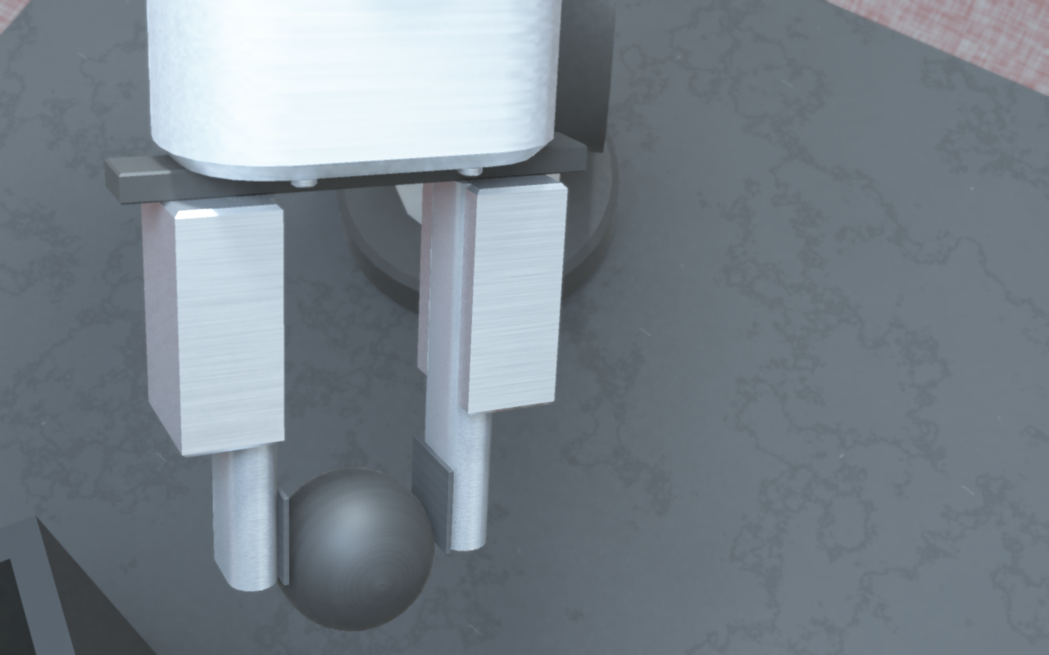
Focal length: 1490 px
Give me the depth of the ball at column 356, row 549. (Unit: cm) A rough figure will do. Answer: 31 cm.
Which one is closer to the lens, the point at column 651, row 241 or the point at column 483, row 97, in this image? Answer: The point at column 483, row 97.
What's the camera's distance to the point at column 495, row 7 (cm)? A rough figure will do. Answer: 28 cm.
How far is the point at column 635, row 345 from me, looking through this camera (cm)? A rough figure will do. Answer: 75 cm.
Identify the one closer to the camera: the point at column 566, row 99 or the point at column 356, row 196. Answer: The point at column 566, row 99.
